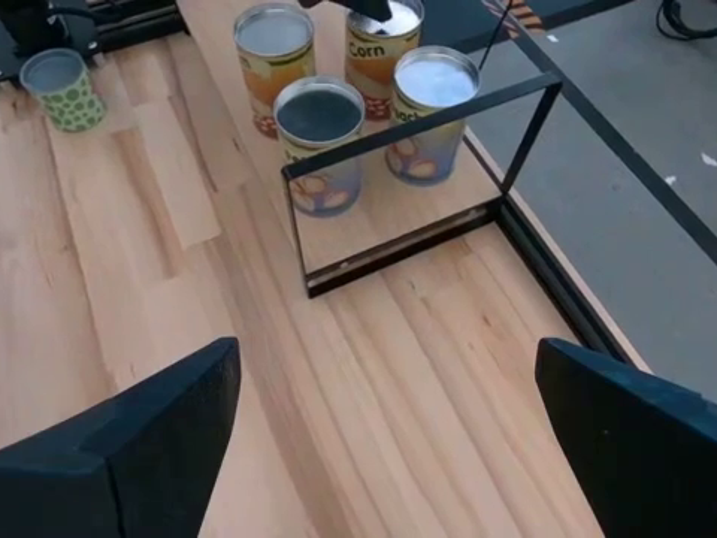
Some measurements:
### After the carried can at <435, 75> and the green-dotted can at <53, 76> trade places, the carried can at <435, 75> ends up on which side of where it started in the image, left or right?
left

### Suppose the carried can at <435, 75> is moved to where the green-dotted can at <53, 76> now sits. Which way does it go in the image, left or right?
left

